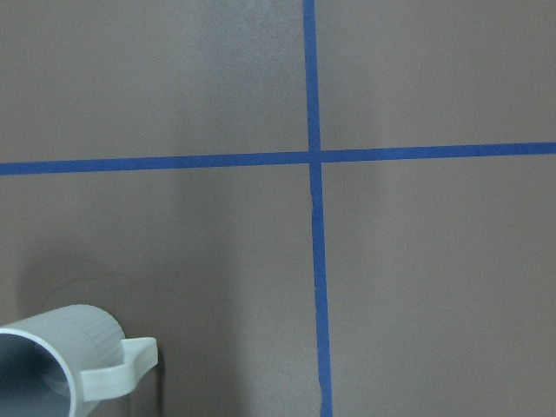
So how far away from us is the surface at <399, 302> in this picture? A rough figure will do. -> 0.33m
what depth is the surface at <63, 143> at
A rough figure will do. -> 0.33m
What's the distance between the surface at <440, 181> and the surface at <205, 75>? A rough figure will do. -> 0.22m
